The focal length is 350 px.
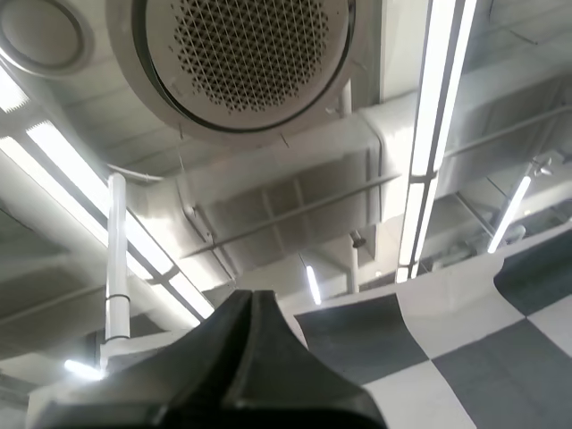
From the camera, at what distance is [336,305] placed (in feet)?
1.76

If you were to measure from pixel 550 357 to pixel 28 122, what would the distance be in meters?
1.27

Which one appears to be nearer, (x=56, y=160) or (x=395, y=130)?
(x=56, y=160)

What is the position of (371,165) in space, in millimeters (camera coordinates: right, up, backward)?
(427, 260, -1884)

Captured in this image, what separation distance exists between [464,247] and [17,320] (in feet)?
11.82

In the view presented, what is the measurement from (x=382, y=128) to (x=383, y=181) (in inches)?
12.41

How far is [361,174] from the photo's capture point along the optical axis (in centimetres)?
190.7

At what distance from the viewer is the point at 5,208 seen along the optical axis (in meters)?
1.66

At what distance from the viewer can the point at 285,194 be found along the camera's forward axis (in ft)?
6.00

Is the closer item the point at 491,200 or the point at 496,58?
the point at 496,58

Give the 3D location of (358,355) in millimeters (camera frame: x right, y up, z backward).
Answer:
(100, -213, -520)

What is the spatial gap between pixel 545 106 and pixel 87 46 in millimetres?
2380

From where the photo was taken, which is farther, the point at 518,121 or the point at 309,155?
the point at 518,121

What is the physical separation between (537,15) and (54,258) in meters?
3.15

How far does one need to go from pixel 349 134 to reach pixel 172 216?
39.41 inches

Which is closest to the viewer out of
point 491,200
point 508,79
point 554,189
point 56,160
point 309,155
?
point 56,160

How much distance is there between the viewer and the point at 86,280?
2121 mm

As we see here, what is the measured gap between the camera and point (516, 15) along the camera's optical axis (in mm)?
2107

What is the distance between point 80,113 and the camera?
1474mm

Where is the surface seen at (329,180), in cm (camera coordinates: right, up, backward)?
(19.7, 17.5, -186.3)

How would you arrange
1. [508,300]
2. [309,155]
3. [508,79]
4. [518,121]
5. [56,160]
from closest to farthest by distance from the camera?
1. [508,300]
2. [56,160]
3. [309,155]
4. [508,79]
5. [518,121]

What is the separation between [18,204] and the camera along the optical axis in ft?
5.43

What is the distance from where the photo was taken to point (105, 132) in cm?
157.0
